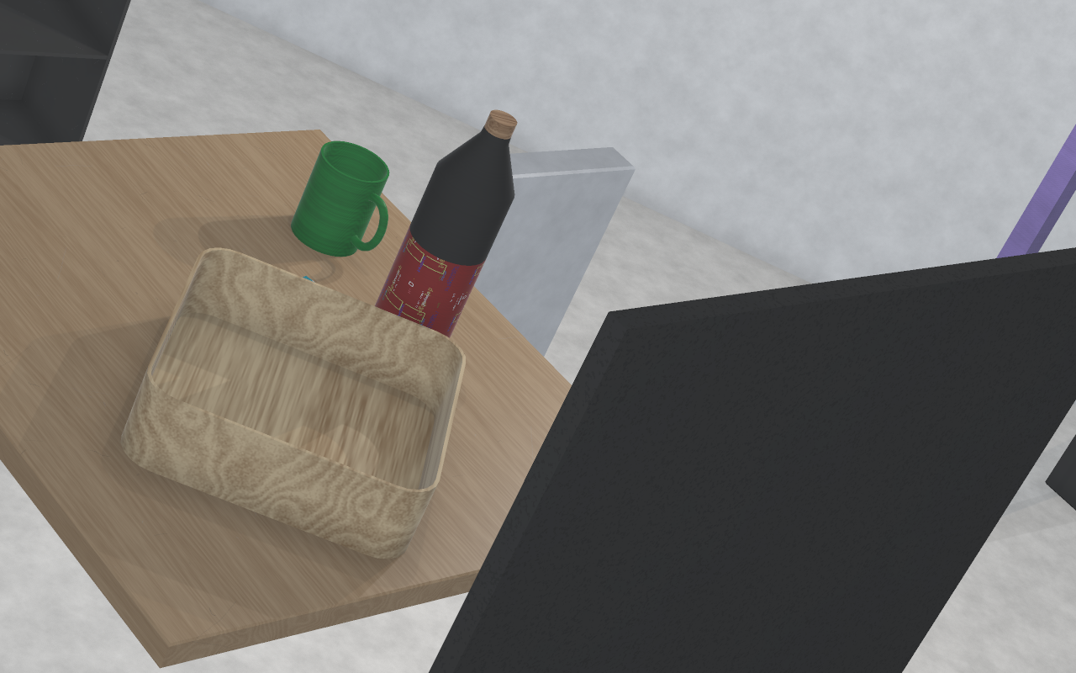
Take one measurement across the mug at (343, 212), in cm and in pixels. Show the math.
Real span ≈ 13.1 cm
Opposite edges: (327, 254), (369, 150)
Apparent span = √((369 − 327)² + (254 − 150)²) = 112 px
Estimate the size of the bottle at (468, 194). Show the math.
Real span ≈ 24.7 cm
Opposite edges: (413, 321), (505, 111)
Apparent span = √((505 − 413)² + (321 − 111)²) = 229 px
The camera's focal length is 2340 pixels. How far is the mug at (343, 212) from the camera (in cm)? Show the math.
Distance = focal length × real span ÷ apparent span = 2340 × 13.1 ÷ 112 = 273.7 cm
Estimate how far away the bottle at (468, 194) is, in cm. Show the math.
Distance = focal length × real span ÷ apparent span = 2340 × 24.7 ÷ 229 = 252.4 cm
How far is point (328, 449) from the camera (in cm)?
235.4
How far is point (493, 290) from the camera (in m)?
3.824
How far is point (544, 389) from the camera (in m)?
2.617
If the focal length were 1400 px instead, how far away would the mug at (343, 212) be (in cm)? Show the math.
Distance = focal length × real span ÷ apparent span = 1400 × 13.1 ÷ 112 = 163.8 cm
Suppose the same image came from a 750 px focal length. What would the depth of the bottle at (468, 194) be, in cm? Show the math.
Distance = focal length × real span ÷ apparent span = 750 × 24.7 ÷ 229 = 80.9 cm
